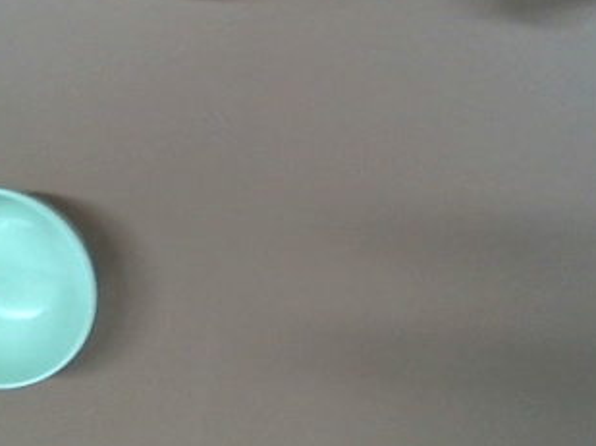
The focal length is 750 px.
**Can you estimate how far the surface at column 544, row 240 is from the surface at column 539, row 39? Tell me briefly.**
About 13.3 centimeters, straight-line.

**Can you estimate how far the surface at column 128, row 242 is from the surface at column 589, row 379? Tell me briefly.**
About 33.9 centimeters, straight-line.

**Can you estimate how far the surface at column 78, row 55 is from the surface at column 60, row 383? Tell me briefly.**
About 23.7 centimeters, straight-line.

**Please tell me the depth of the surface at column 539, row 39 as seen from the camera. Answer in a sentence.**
The surface at column 539, row 39 sits about 48.9 centimeters away.

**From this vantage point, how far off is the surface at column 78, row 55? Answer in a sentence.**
I'd say 47.7 centimeters.

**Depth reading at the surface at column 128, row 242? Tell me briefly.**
Roughly 51.0 centimeters.

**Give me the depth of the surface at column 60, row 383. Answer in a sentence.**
I'd say 53.4 centimeters.

